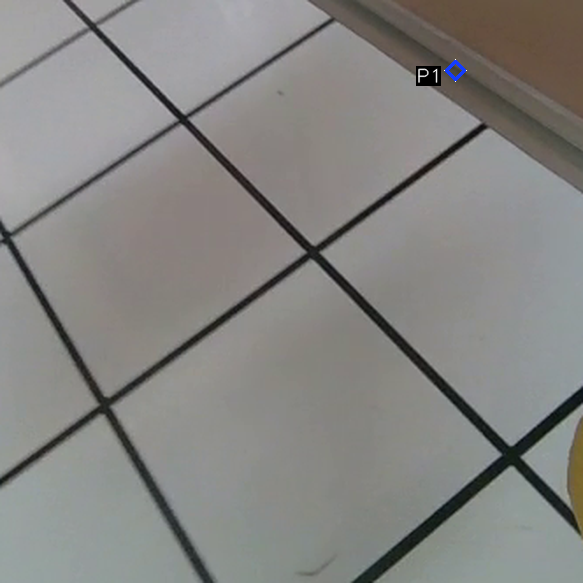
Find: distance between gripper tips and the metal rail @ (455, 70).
28.5 centimeters
